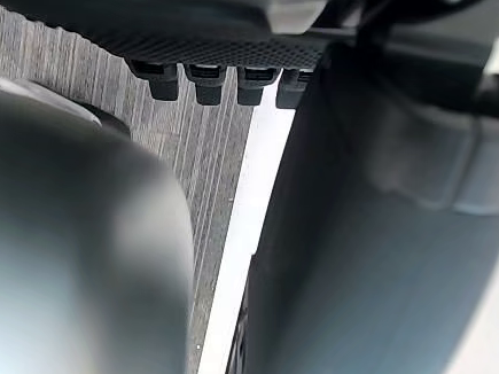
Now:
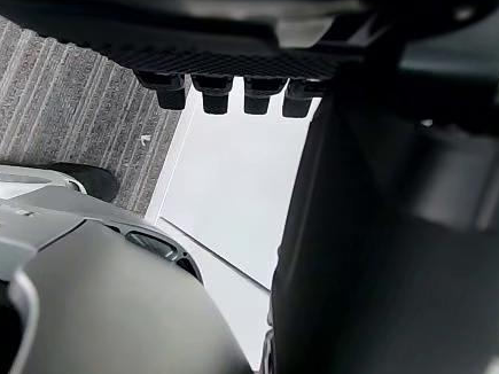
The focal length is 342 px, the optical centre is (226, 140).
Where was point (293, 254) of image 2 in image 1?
on the gripper
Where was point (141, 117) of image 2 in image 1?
out of view
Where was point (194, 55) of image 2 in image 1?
on the gripper
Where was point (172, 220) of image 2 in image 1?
hidden
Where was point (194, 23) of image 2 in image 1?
on the gripper
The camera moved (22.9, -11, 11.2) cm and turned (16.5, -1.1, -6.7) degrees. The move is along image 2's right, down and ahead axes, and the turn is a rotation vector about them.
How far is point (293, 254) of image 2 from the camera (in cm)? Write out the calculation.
In image 1: it moves with the camera, so can't triangulate
Estimated depth ≈ 6.2 cm
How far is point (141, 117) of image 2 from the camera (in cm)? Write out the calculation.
In image 1: out of view, so can't triangulate
Estimated depth ≈ 64.1 cm
